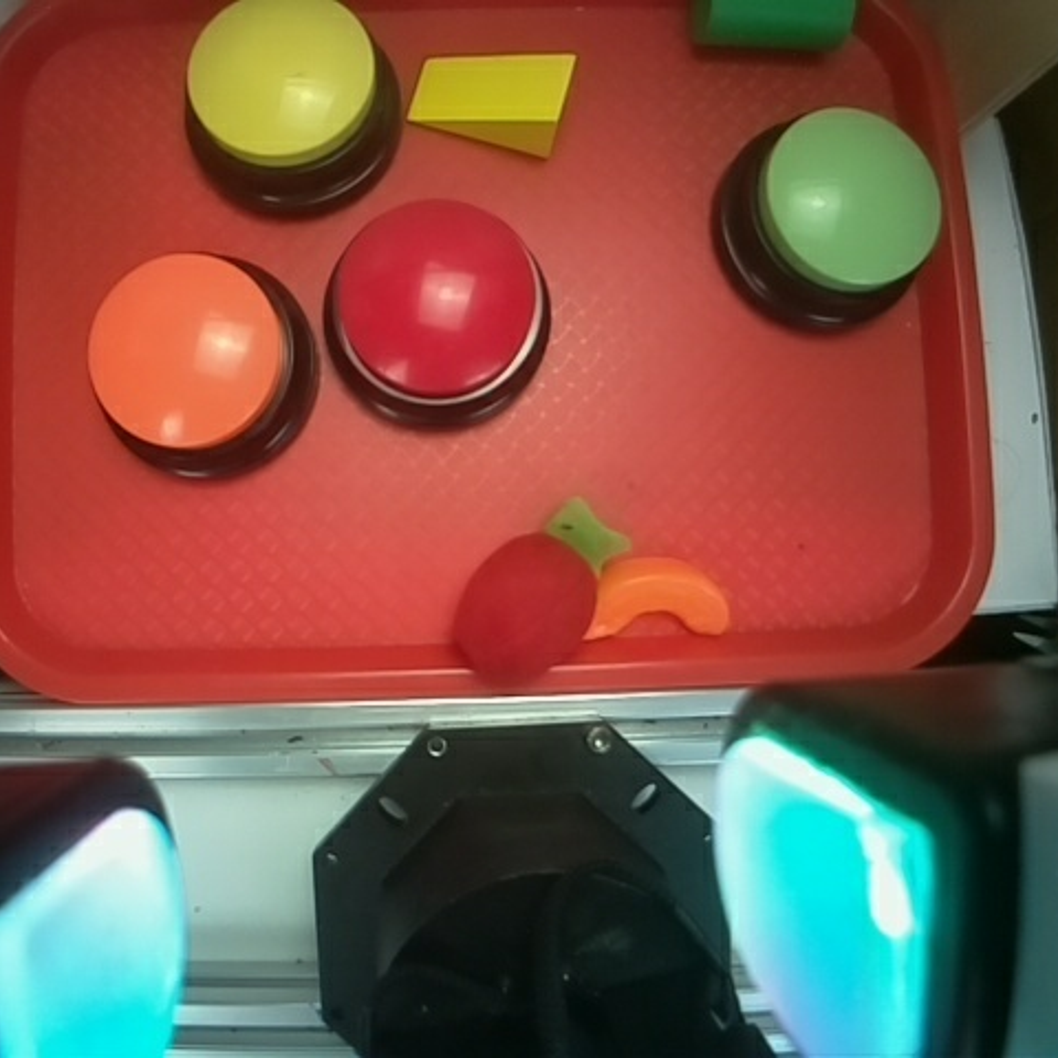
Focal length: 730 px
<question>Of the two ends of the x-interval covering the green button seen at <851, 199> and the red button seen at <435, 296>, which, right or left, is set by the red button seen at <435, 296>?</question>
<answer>left</answer>
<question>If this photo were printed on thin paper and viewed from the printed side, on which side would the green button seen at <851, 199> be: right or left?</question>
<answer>right</answer>
